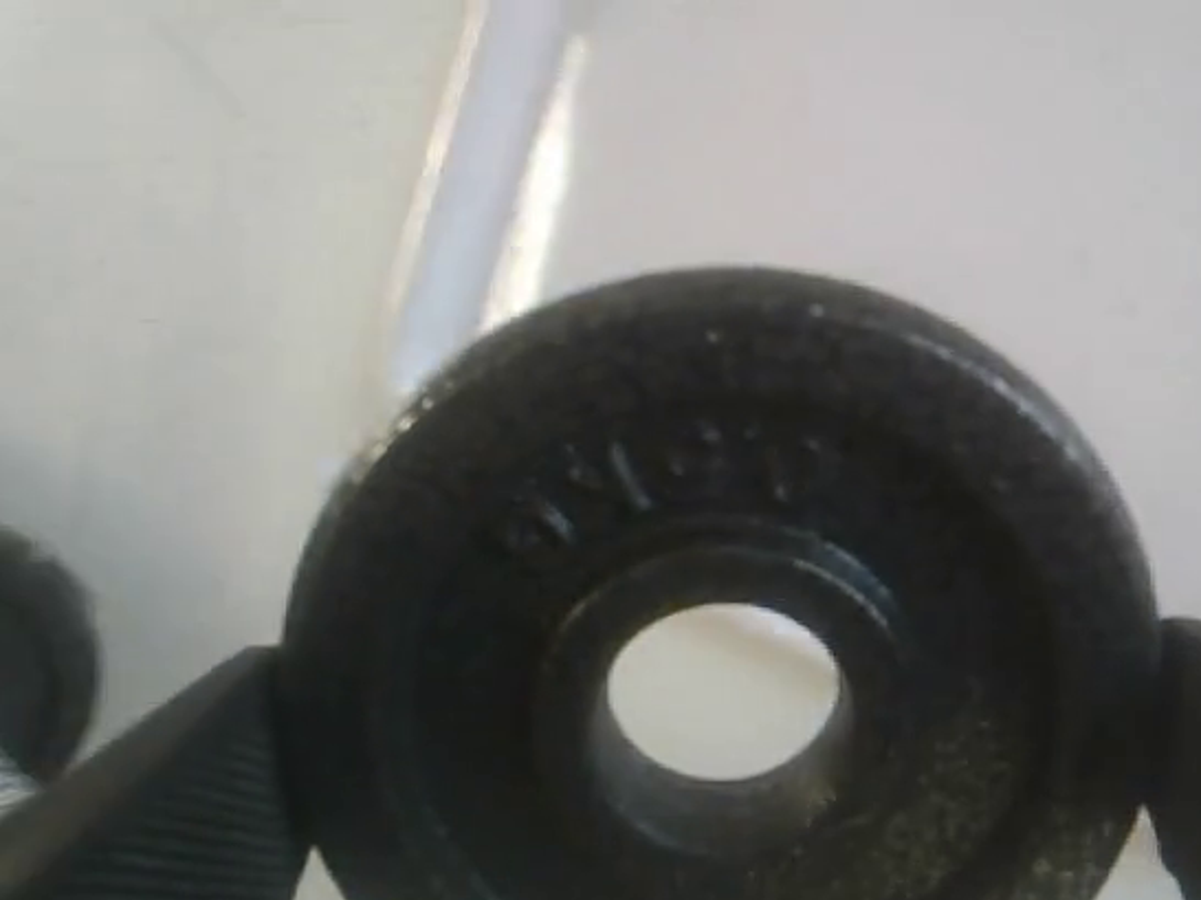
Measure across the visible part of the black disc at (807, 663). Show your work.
Real span ~ 7.7 cm
Edge pixels: (287, 663), (1153, 663)
Span in pixels = 1153 - 287 = 866 px
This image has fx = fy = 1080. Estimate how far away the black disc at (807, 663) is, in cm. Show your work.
Depth = focal length * real span / span in pixels = 1080 * 7.7 / 866 = 9.6 cm
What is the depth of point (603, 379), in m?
0.090
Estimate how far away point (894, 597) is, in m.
0.096
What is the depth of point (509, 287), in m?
0.293
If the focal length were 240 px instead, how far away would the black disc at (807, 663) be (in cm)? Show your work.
Depth = focal length * real span / span in pixels = 240 * 7.7 / 866 = 2.1 cm
